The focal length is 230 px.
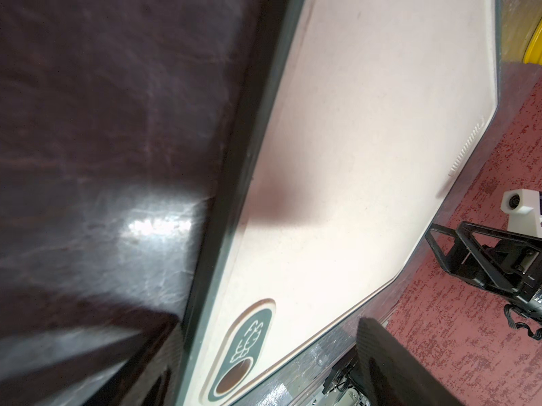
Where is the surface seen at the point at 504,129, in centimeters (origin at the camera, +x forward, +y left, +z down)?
(52.7, -54.4, -16.0)

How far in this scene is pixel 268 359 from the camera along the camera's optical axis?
0.15 m

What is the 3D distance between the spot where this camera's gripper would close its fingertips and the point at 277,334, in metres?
0.06

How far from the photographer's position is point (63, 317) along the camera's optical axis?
65mm

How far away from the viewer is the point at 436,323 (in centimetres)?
65.2

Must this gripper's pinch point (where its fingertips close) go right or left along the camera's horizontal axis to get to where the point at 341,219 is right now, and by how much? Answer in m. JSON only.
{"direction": "right", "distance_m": 0.039}

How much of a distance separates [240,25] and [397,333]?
2.895ft

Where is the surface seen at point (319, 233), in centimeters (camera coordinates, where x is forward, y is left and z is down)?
(11.9, -2.5, 1.5)

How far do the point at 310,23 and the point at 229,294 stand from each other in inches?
3.69

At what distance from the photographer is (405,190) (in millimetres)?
190

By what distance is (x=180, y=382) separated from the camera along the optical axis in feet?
0.33

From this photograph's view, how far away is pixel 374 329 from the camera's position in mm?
84

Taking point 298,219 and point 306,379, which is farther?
point 306,379

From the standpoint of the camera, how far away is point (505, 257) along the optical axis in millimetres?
287

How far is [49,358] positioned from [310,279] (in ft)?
0.37

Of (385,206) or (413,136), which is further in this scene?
(385,206)

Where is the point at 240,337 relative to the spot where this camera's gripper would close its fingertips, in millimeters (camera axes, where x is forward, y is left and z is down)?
(22, 16, 15)

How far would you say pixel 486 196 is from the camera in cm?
58.4

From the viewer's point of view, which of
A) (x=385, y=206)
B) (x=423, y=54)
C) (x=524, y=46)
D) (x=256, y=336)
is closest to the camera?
(x=423, y=54)

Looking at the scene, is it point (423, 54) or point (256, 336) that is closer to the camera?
point (423, 54)

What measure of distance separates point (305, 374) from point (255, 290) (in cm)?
26.7

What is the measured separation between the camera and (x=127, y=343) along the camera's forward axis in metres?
0.08

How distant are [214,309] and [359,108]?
0.10m

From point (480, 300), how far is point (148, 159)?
2.702ft

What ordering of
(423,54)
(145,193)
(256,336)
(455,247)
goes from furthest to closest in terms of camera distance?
1. (455,247)
2. (256,336)
3. (423,54)
4. (145,193)

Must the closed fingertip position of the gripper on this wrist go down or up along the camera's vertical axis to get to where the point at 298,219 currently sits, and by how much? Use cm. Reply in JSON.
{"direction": "up", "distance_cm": 4.3}

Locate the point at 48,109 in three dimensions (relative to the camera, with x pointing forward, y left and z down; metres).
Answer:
(0.044, 0.044, -0.017)
